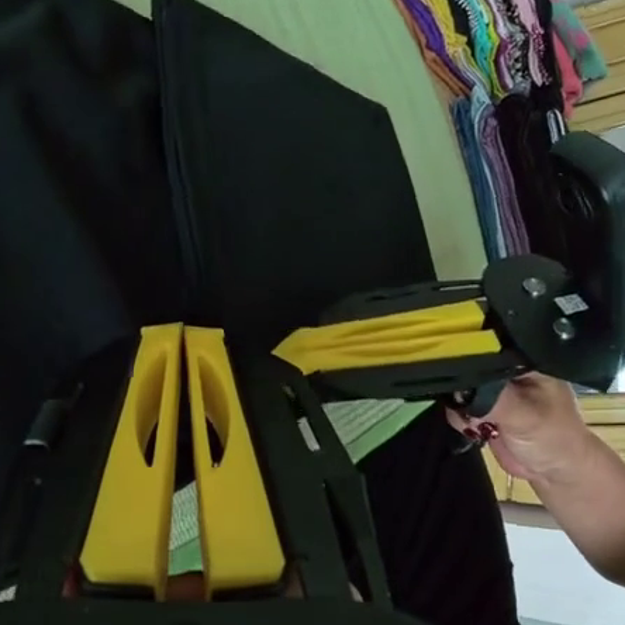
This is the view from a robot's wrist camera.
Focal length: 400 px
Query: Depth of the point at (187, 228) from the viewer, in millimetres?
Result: Approximately 224 mm.
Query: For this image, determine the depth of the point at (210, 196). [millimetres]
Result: I'd say 240 mm.
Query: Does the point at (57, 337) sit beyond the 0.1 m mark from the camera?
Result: yes
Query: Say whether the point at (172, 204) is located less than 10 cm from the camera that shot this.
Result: no
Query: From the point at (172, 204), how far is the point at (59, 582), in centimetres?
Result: Approximately 20.8 cm.
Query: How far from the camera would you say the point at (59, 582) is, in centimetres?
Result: About 4.5 cm.
